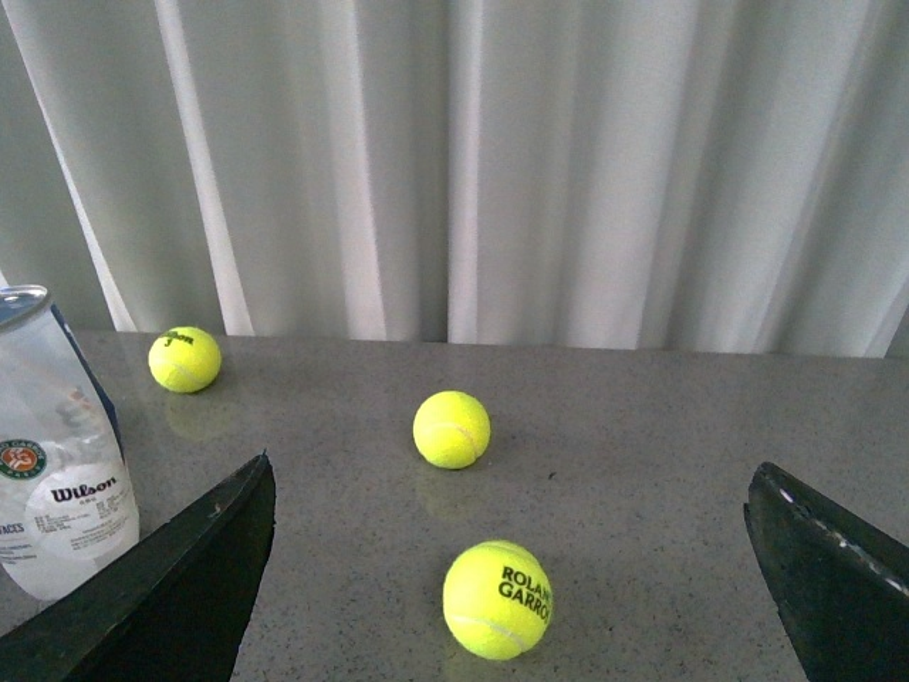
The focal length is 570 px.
- In 3D, how far are the fingertips from the tennis can at (x=57, y=442)? Roughly is fine. Spell it out.
- Thirty-two centimetres.
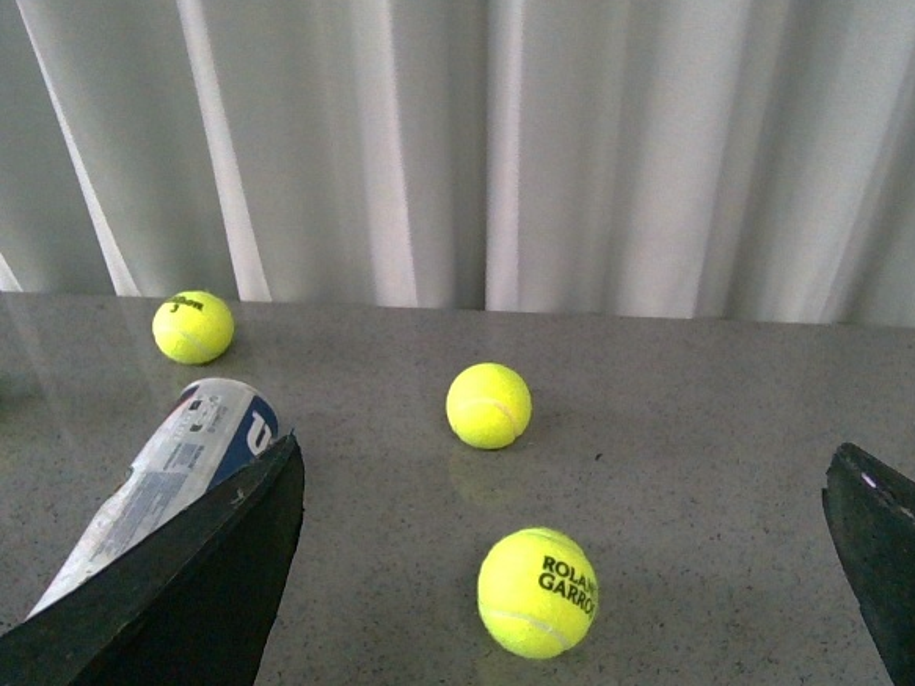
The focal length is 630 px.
- In 3D, how far are the fingertips from the can at (x=165, y=474)? Roughly is fine. Spell it out.
- Thirty-six centimetres.
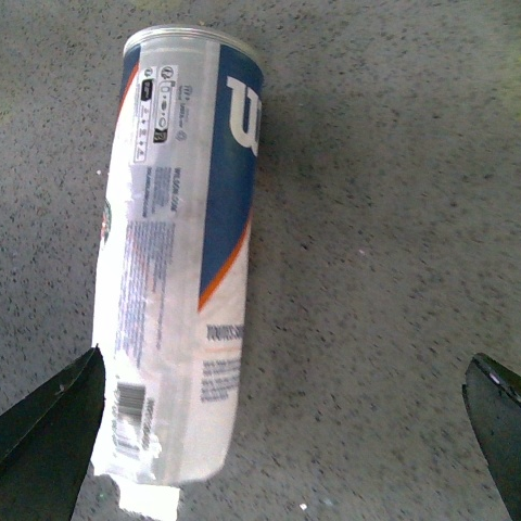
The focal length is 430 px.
- In 3D, how far are the fingertips from the tennis can at (x=178, y=271)? Roughly is fine. Spell it out.
- Ten centimetres.
